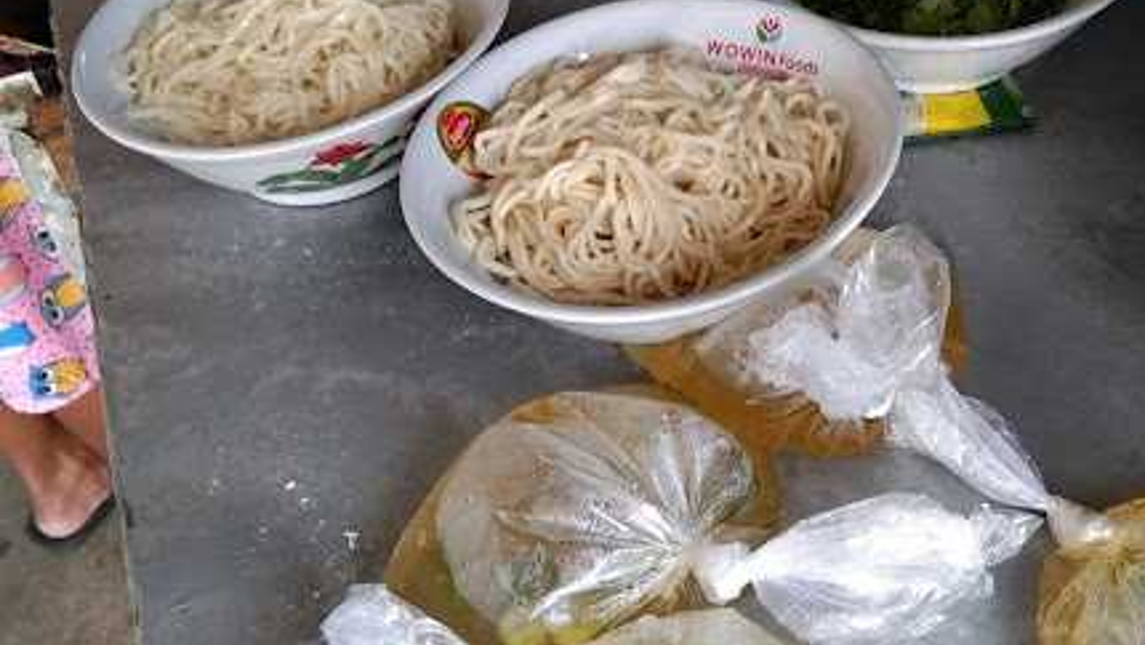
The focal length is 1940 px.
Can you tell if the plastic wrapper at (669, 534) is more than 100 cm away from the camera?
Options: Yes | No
No
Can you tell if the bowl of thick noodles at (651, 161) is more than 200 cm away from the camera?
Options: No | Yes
No
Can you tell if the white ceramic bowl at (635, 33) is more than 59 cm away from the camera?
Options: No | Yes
Yes
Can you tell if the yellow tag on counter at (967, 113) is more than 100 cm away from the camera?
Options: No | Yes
No
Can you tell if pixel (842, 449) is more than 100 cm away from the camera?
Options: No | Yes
No
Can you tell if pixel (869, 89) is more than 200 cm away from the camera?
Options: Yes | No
No
